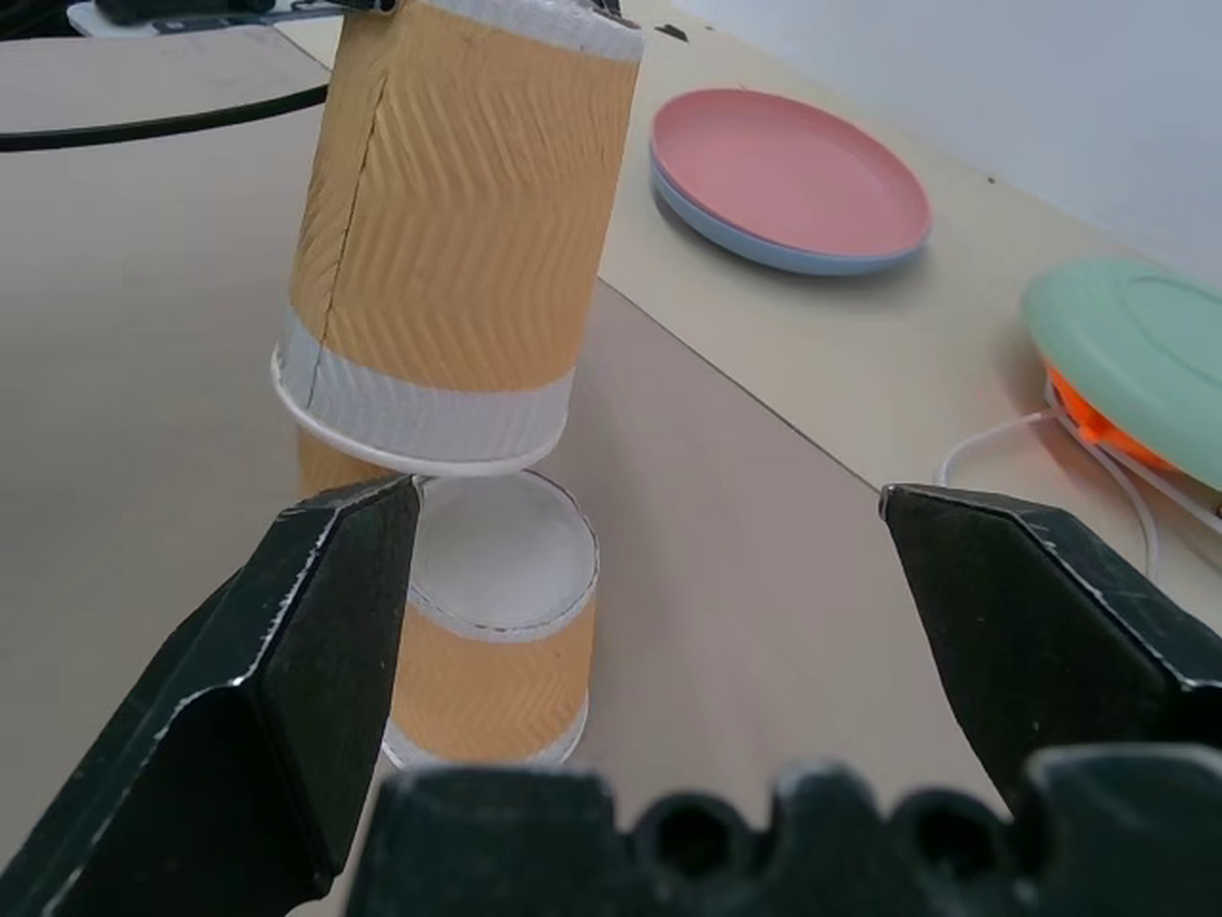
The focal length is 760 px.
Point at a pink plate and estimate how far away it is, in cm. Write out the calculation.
Position in the image: (783, 170)
Edges: (654, 128), (931, 221)
Span in the image = sqrt((931 - 654)^2 + (221 - 128)^2) = 292 px
True span: about 19.3 cm
Distance from the camera = focal length * true span / span in the image = 760 * 19.3 / 292 = 50.2 cm
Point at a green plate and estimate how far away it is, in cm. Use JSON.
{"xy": [1127, 329], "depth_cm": 38.2}
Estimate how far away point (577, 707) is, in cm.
22.7
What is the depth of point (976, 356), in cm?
43.9
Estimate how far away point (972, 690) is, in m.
0.08
